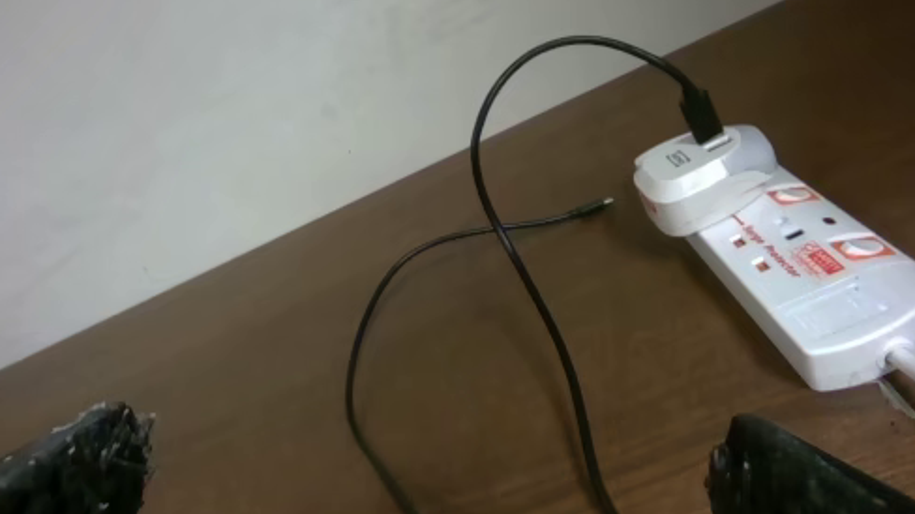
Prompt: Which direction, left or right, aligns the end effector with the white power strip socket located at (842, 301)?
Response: right

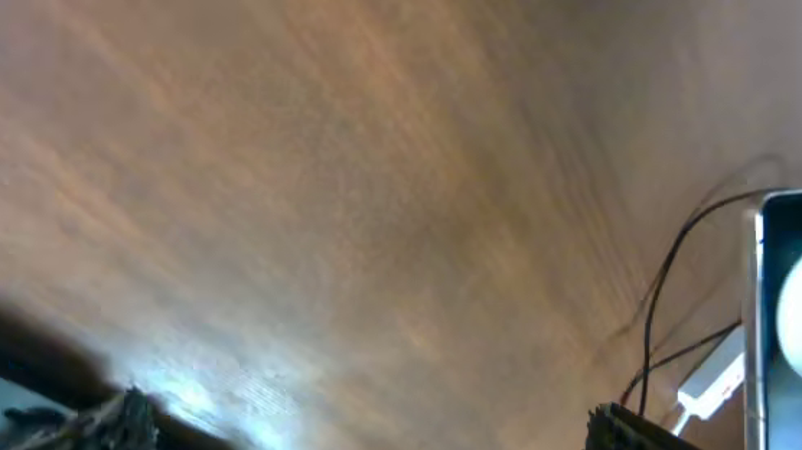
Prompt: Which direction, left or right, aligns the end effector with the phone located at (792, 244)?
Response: right

